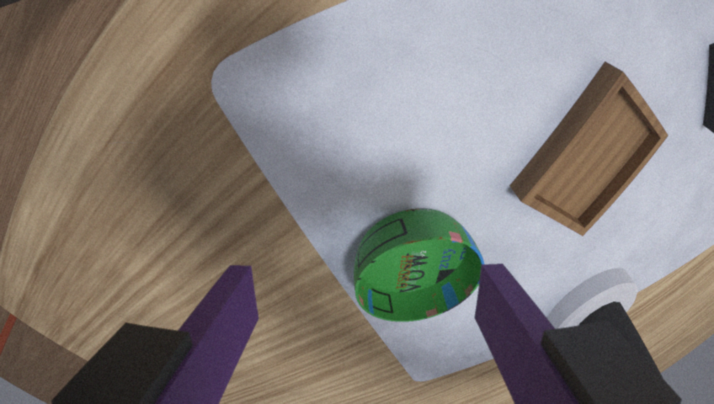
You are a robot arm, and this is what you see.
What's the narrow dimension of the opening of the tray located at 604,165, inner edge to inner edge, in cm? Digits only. 5.5
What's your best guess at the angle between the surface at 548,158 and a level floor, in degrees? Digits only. 90
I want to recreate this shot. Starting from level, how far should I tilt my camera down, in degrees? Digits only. 51
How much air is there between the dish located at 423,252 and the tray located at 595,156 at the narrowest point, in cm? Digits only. 3.0
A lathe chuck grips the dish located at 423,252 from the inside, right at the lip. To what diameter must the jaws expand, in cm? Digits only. 6.5
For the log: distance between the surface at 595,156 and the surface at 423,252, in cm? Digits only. 10.9
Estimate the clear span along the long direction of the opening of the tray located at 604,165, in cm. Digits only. 7.1
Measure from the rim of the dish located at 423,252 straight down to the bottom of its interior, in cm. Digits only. 1.9
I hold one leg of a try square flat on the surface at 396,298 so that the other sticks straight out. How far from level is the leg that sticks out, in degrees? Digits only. 11
